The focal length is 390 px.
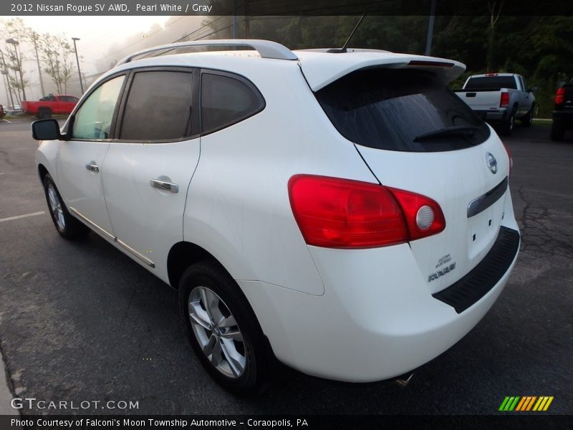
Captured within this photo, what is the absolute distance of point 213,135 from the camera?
75.7 inches

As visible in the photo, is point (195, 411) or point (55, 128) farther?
point (55, 128)

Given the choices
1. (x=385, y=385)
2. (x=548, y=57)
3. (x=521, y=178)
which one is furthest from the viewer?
(x=548, y=57)

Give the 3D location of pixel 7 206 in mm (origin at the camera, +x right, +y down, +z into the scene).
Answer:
(-3989, -118, 5543)

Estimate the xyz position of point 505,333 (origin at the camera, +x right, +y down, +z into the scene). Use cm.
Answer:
(142, 77, 251)

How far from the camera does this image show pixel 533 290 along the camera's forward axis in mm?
3006

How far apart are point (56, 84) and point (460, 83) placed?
4713cm

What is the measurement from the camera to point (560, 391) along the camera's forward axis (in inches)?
80.5

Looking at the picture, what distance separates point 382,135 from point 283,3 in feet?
119

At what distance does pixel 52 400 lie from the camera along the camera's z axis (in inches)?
80.4

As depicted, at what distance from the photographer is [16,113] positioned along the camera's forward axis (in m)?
34.6

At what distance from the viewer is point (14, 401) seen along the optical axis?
2031 millimetres

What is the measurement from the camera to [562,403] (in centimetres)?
197

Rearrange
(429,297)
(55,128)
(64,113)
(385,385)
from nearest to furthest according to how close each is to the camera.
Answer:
(429,297), (385,385), (55,128), (64,113)

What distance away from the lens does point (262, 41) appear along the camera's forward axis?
73.6 inches

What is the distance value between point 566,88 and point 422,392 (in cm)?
1117

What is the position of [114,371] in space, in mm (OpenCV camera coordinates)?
(-987, 900, 2230)

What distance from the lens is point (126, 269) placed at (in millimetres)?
3506

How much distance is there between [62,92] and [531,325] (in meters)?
69.1

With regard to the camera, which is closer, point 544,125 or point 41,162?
point 41,162

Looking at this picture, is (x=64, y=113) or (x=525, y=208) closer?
(x=525, y=208)

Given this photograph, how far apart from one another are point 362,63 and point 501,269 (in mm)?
1252

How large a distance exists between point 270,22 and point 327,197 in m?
46.3
